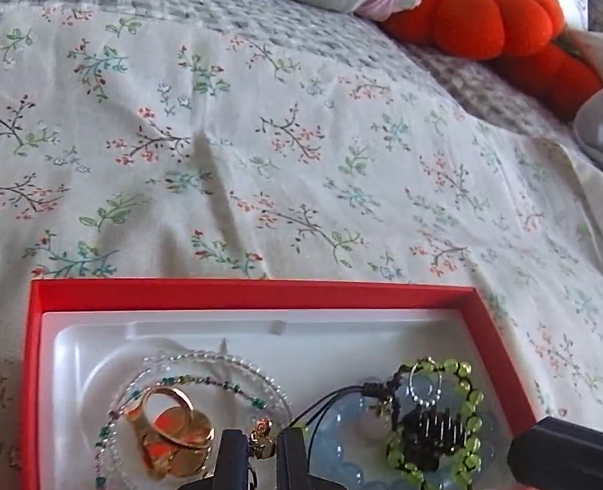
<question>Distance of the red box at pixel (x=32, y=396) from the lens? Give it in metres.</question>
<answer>0.11m</answer>
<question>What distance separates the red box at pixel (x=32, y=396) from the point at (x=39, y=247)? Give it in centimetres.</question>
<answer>11cm</answer>
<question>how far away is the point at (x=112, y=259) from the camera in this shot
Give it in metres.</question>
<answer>0.21m</answer>
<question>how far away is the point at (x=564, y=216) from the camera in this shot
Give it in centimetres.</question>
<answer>47cm</answer>
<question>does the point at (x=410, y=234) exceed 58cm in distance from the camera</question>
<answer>nope</answer>
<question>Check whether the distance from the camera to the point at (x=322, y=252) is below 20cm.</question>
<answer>nope</answer>
